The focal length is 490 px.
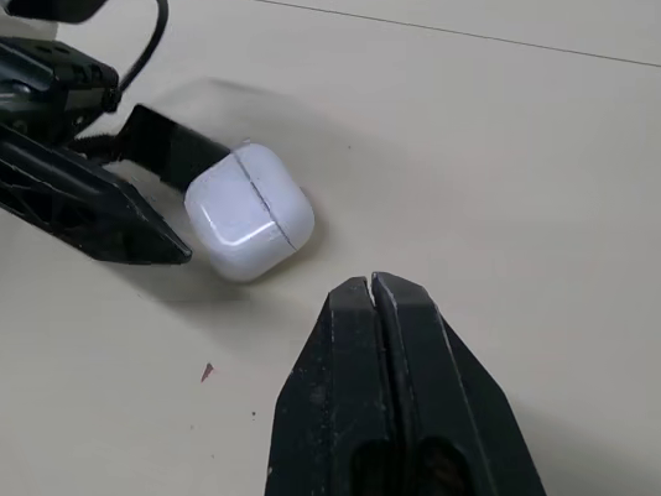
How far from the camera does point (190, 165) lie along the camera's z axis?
0.205 meters

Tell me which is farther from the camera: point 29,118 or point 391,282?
point 29,118

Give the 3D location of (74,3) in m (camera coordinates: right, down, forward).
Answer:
(-0.093, -0.089, 0.171)

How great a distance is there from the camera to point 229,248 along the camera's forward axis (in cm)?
17.6

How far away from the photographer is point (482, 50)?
24.0 centimetres

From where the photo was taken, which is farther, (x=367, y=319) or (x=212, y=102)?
(x=212, y=102)

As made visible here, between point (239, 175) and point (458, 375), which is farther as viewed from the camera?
point (239, 175)

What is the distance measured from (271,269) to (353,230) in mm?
33

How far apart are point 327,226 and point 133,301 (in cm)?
7.8

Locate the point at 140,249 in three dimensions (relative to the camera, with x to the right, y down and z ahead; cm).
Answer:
(-6.0, 0.0, 15.2)

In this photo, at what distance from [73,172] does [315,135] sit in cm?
10.9

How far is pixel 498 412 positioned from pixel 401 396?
0.042 feet

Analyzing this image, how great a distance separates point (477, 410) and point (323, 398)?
2.0 cm

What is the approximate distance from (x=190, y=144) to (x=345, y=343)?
0.160 m

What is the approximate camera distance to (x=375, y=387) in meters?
0.064

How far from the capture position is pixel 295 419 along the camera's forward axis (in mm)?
62

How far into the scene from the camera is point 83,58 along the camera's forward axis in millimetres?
186

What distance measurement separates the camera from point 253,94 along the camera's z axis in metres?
0.260

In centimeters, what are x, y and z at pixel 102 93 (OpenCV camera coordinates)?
(-9.2, -6.2, 19.1)

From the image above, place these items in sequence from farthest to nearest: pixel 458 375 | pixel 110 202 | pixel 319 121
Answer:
pixel 319 121, pixel 110 202, pixel 458 375

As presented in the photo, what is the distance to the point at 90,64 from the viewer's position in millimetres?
186

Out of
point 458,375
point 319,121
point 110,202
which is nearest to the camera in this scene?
point 458,375

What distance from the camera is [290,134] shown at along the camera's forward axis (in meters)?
0.227
